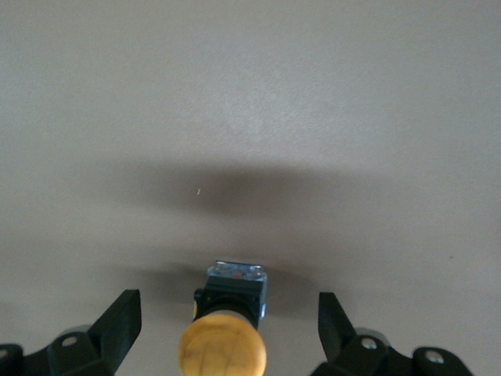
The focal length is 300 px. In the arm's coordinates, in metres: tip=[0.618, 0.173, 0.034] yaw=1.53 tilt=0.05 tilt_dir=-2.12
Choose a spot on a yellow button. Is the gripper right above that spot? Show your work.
Yellow button: pixel (225, 337)
Spot straight below the gripper: (232, 299)
Error right in the image: about 0.000 m
Error up in the image: about 0.001 m
Image right, in the arm's axes = (cos(yaw), sin(yaw)) = (cos(1.53), sin(1.53)) = (0.041, 0.999)
Image up, in the arm's axes = (-sin(yaw), cos(yaw)) = (-0.999, 0.041)
Move = error right * image right + error up * image up = 0.000 * (0.041, 0.999) + 0.001 * (-0.999, 0.041) = (-0.001, 0.000) m
Target = tip + move = (0.618, 0.173) + (-0.001, 0.000) = (0.617, 0.173) m
Distance to move = sqrt((-0.001)^2 + 0.000^2) = 0.001 m
Lined up (within 0.02 m)? 0.001 < 0.02, so yes
